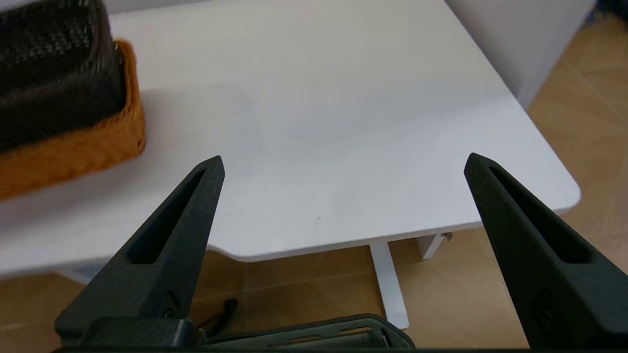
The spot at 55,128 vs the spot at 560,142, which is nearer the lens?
the spot at 55,128
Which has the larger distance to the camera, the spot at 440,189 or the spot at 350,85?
the spot at 350,85
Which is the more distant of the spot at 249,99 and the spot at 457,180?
the spot at 249,99
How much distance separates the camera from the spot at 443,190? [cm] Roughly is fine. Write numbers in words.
thirty-eight centimetres
